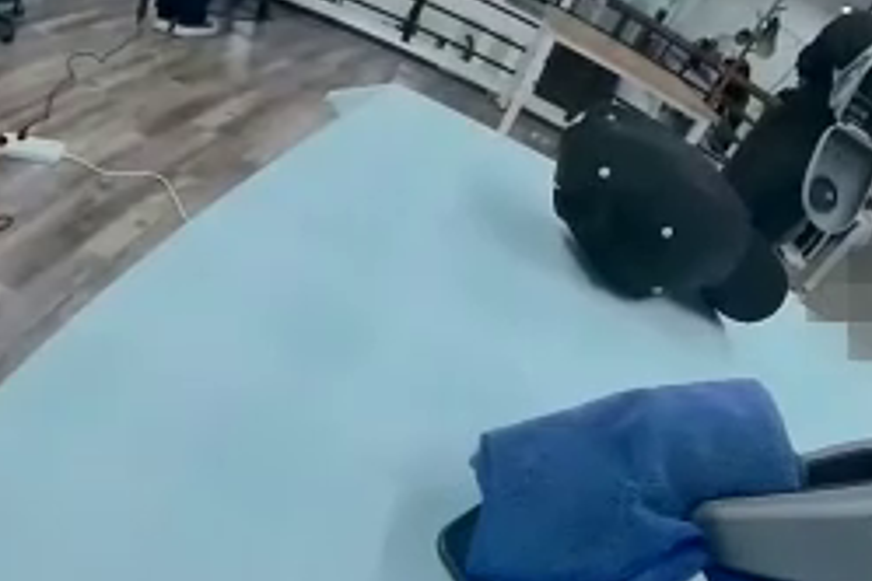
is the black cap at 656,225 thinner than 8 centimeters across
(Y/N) N.
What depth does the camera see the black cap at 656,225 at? 41.2 centimeters.
